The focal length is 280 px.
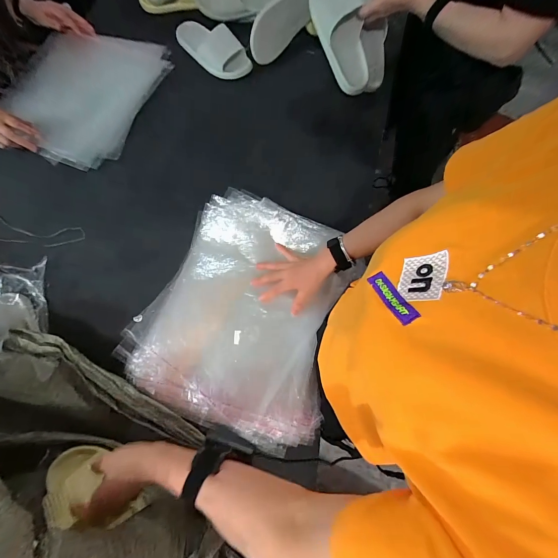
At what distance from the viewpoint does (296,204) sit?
0.99 m

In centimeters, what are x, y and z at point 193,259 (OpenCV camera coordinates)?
(-16.9, -3.8, 55.8)

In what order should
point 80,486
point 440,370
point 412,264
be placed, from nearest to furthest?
point 440,370
point 412,264
point 80,486

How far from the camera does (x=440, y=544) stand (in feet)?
0.53

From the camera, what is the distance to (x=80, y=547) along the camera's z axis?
27.9cm

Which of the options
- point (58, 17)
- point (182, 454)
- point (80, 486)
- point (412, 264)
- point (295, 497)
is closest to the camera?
point (412, 264)

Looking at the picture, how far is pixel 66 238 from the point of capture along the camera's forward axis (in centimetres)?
66.4

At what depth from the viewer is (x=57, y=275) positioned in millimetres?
647

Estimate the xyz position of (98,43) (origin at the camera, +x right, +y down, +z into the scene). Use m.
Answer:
(-0.543, -0.712, 0.858)

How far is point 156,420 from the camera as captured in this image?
1.548 ft

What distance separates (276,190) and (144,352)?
2.099 ft

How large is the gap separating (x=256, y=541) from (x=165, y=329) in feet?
1.13

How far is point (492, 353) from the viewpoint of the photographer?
6.31 inches

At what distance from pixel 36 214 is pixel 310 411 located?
3.032 feet

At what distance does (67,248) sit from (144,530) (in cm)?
59.8

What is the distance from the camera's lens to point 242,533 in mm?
275

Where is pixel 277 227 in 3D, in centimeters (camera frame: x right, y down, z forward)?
(-0.3, -10.9, 60.2)

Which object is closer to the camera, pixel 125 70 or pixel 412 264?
pixel 412 264

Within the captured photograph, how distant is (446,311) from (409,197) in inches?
11.39

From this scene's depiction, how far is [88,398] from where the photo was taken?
0.51 metres

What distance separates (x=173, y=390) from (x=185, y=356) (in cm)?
5.9

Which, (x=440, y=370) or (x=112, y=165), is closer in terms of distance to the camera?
(x=440, y=370)

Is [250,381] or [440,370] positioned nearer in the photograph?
[440,370]
